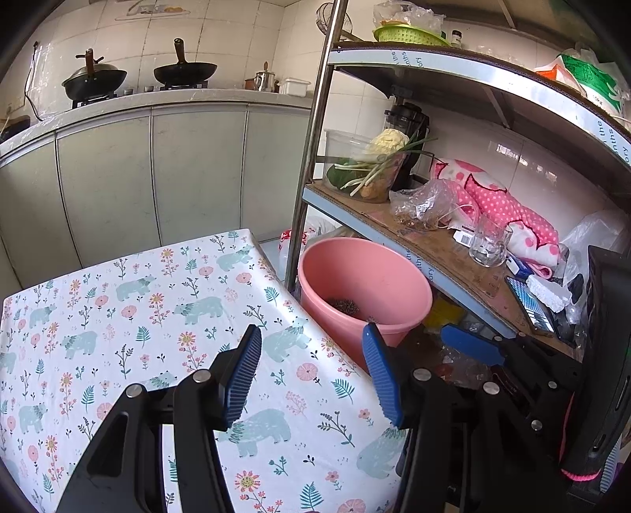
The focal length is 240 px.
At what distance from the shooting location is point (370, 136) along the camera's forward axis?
87.4 centimetres

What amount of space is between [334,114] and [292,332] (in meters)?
1.07

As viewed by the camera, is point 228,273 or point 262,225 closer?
point 228,273

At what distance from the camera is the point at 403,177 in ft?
2.15

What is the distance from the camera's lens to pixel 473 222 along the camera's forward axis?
1.699 feet

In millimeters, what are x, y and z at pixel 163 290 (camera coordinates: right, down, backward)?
(-207, 30, -291)

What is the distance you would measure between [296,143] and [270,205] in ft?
1.12

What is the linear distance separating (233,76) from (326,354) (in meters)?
1.60

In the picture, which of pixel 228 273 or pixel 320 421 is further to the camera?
pixel 228 273

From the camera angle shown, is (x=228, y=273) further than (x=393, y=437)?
Yes

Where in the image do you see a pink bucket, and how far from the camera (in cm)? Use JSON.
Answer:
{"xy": [355, 268], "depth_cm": 49.6}

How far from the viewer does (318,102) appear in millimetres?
521

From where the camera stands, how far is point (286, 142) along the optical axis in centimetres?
103.6

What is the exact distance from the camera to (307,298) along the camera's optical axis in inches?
13.25

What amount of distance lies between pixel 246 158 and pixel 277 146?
0.533 feet

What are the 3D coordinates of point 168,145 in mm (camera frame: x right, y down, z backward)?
(-539, -458, -708)

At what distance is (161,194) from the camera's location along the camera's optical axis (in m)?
0.80

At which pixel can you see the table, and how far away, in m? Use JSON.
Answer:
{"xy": [158, 308], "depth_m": 0.265}

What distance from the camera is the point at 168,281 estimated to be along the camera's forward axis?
30.6 centimetres
